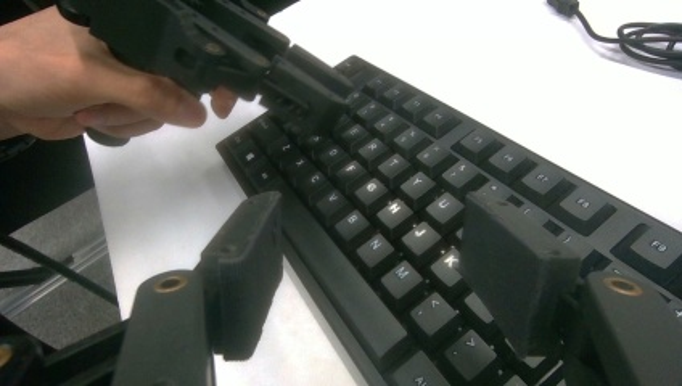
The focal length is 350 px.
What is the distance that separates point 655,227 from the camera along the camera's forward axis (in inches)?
5.23

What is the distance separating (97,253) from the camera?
1.14m

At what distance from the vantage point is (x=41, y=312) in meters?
1.05

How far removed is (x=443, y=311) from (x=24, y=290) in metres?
1.46

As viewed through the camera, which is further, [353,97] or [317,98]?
[353,97]

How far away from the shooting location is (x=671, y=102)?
7.59 inches

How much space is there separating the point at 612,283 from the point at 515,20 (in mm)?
282

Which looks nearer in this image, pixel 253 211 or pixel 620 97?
pixel 253 211

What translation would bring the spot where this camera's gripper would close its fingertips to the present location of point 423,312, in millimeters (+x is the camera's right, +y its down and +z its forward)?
(24, 40, 24)

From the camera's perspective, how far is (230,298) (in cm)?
6.9

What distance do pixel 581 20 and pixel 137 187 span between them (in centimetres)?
34.8

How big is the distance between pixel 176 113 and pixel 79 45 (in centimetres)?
5.2

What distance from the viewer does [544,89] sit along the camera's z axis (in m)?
0.22

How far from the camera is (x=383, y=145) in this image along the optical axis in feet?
0.65

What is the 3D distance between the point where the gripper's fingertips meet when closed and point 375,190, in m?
0.07

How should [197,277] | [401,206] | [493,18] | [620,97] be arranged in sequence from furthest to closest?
1. [493,18]
2. [620,97]
3. [401,206]
4. [197,277]

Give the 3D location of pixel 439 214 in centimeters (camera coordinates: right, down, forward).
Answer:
(4.6, 1.0, 16.1)

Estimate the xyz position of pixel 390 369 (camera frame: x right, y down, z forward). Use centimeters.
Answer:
(1.9, 6.6, 13.0)

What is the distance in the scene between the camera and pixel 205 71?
143mm

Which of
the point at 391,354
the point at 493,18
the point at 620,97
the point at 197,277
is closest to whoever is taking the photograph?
the point at 197,277

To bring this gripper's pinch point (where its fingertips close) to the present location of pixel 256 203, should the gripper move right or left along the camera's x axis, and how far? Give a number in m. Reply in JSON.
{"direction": "left", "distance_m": 0.031}

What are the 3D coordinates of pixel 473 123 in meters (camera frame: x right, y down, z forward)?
(0.074, -0.039, 0.194)

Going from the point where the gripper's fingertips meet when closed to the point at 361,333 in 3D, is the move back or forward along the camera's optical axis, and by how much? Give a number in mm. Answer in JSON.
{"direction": "forward", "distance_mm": 27}

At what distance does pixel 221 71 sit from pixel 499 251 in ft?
0.42

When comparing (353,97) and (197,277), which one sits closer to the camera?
(197,277)

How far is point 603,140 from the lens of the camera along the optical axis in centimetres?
18.9

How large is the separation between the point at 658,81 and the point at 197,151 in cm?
30.9
